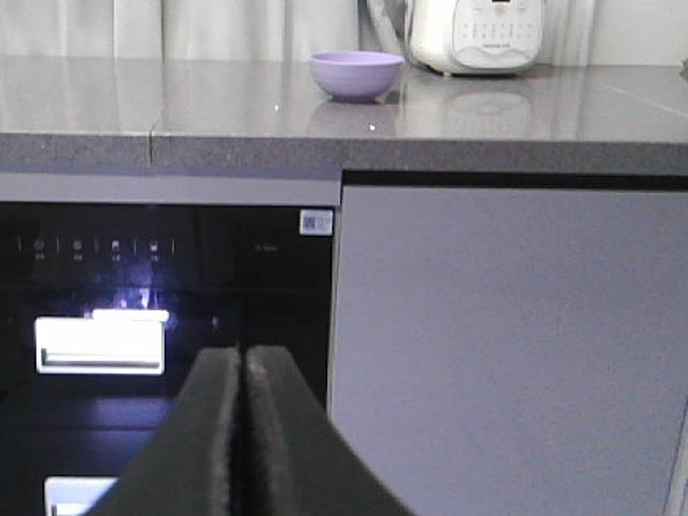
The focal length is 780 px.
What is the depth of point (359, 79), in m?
1.068
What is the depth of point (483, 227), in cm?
95.1
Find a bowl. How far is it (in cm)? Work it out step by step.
Location: (350, 75)
Edge pixels: (313, 75), (396, 75)
Size in the image = 396 - 313 = 83 px
Physical size ≈ 11.3 cm
Distance from the camera = focal length · physical size / size in the image = 780 · 11.3 / 83 = 106.2 cm
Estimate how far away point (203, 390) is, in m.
0.101
